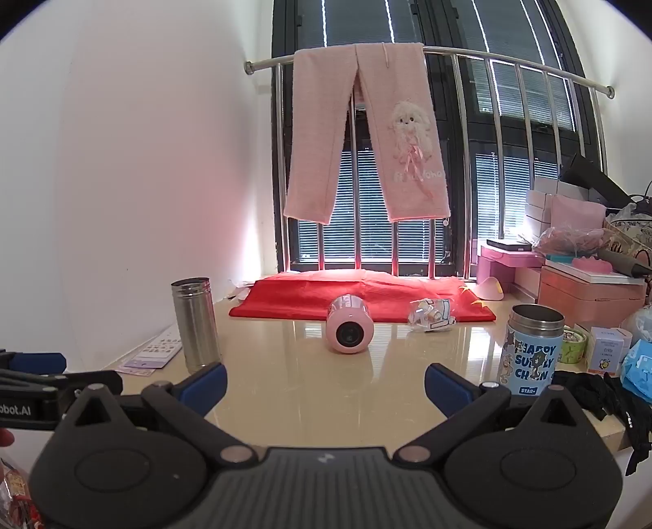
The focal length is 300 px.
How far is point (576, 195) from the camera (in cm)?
66.7
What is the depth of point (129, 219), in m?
0.50
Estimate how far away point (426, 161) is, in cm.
82.0
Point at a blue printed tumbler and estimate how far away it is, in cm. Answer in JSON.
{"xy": [532, 350], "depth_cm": 29.1}
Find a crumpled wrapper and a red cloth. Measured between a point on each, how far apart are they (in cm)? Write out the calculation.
Crumpled wrapper: at (432, 315), depth ~ 55.7 cm
Red cloth: at (394, 295), depth ~ 78.0 cm
Offset in the image plane ~ 4.8 cm
Depth offset = 78.0 - 55.7 = 22.3 cm
Straight-line distance = sqrt(offset in the image plane**2 + depth offset**2) = sqrt(4.8**2 + 22.3**2) = 22.8 cm
